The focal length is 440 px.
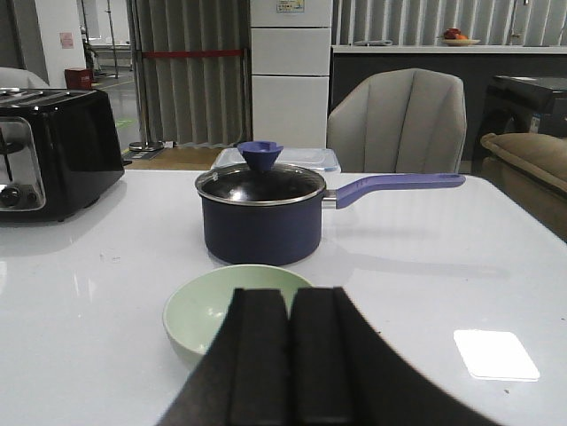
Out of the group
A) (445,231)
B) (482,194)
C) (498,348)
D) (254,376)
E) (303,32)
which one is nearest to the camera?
(254,376)

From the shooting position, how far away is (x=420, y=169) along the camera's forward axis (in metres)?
1.534

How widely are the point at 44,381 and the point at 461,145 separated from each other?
1311 mm

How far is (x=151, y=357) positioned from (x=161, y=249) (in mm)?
215

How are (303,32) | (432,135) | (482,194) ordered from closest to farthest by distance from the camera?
(482,194), (432,135), (303,32)

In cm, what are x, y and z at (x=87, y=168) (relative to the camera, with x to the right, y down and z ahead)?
(-31.5, -5.6, 71.5)

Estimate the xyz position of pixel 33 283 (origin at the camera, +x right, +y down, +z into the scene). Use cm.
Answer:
(-28.8, 9.4, 51.2)

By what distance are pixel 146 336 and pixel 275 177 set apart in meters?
0.254

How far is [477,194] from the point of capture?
0.799 metres

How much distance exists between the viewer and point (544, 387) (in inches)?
14.23

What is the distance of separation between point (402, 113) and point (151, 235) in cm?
120.3

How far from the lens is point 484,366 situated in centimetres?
38.4

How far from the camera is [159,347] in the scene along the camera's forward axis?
1.339ft

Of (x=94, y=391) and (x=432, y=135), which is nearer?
(x=94, y=391)

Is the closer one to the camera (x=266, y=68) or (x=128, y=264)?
(x=128, y=264)

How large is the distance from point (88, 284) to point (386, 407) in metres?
0.503

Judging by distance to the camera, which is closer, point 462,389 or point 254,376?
point 254,376

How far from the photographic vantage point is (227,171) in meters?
0.592

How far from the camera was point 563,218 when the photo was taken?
1.194 m

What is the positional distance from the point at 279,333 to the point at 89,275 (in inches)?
19.45

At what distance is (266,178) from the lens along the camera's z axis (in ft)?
1.868

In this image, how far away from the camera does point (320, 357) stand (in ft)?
0.292

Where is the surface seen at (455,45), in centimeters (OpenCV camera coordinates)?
(135.3, -121.1, 339.8)
